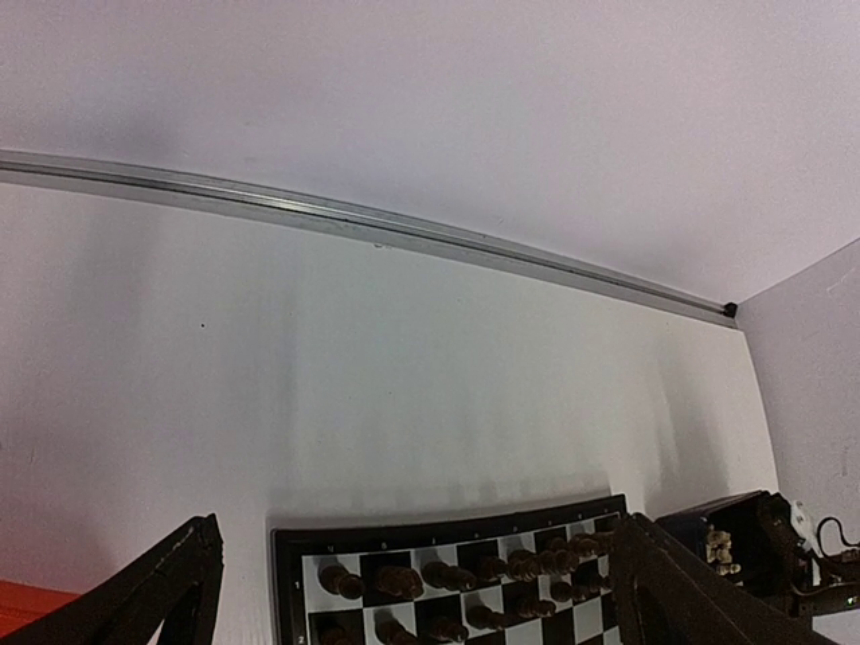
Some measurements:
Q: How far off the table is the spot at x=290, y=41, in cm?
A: about 12.0 cm
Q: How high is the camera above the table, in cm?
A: about 26.7 cm
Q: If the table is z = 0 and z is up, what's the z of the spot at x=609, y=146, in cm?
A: about 13.2 cm
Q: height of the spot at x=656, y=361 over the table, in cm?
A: about 0.0 cm
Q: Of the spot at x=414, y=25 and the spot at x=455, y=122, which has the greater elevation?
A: the spot at x=414, y=25
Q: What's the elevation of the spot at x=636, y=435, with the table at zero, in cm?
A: about 0.0 cm
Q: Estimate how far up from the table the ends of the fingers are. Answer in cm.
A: about 17.2 cm
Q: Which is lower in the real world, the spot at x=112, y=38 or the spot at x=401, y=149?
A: the spot at x=401, y=149
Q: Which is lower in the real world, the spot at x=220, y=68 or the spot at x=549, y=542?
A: the spot at x=549, y=542
